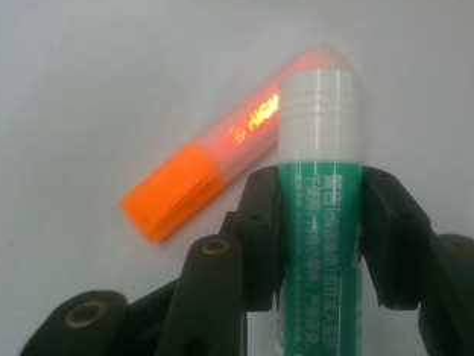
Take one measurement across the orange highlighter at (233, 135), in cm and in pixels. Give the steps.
Real size: about 2.4 cm
Edge pixels: (220, 119), (254, 160)
Size in the image = sqrt((254 - 220)^2 + (160 - 119)^2) = 53 px
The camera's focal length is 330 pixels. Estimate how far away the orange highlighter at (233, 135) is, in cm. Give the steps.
Distance from the camera = focal length * real size / size in the image = 330 * 2.4 / 53 = 14.9 cm
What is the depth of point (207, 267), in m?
0.064
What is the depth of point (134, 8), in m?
0.178
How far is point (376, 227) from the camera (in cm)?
8.3
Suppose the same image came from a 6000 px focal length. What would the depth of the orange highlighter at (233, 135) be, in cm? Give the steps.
Distance from the camera = focal length * real size / size in the image = 6000 * 2.4 / 53 = 271.7 cm
